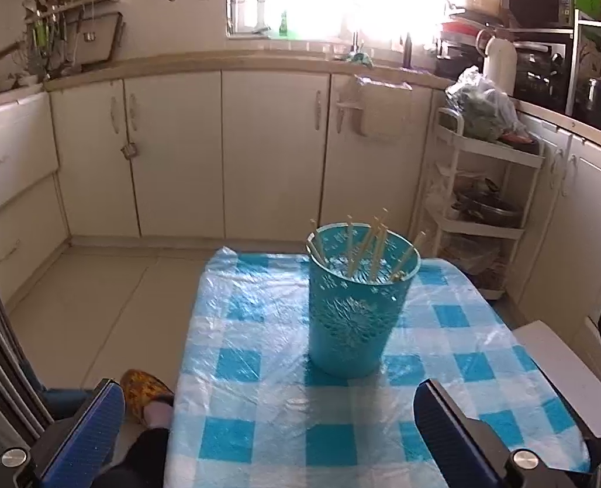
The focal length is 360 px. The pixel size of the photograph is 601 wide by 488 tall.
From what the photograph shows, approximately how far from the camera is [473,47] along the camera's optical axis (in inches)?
47.75

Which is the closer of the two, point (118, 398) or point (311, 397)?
point (118, 398)

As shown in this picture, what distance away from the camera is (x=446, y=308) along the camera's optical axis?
573mm

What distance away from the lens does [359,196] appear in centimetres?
135.0

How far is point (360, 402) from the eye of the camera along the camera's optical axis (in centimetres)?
40.0

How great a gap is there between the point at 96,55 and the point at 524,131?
182.4 centimetres

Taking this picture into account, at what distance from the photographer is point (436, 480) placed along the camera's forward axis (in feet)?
0.992

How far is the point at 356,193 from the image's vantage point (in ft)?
4.410

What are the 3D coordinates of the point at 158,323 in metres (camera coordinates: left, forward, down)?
(0.461, 1.090, 0.255)

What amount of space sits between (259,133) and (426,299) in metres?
0.880

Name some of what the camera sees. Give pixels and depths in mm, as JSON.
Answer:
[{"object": "blue-and-white checked cover", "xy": [328, 457], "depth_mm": 330}, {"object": "teal perforated holder", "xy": [361, 302], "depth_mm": 363}]

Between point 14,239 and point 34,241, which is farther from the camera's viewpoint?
point 34,241

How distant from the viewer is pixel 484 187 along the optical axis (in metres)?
1.186

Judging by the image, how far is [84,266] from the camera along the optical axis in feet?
4.291

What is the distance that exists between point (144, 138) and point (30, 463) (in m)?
1.347

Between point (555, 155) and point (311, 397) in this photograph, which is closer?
point (311, 397)

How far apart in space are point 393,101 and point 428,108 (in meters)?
0.216

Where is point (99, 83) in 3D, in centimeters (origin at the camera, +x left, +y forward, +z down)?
(71.8, 108.9, -61.9)
